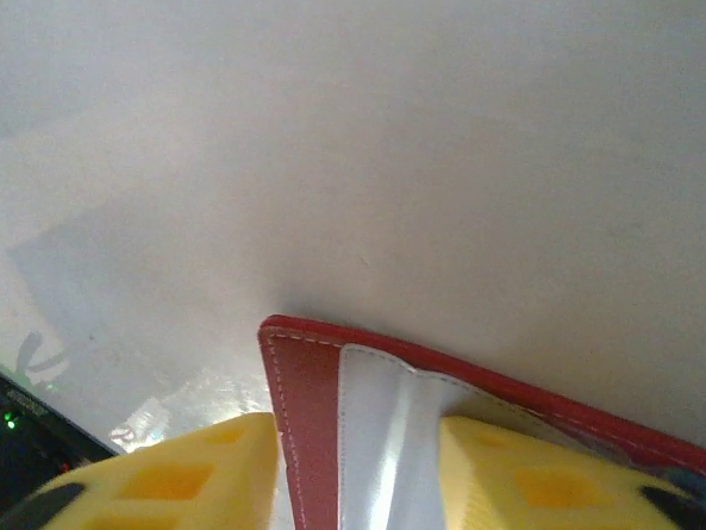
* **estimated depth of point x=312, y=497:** 14.6 cm.
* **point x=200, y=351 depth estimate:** 14.1 cm.
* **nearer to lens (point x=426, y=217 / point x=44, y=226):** Point x=426, y=217.
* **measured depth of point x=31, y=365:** 27.7 cm.
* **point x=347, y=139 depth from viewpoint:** 7.3 cm.
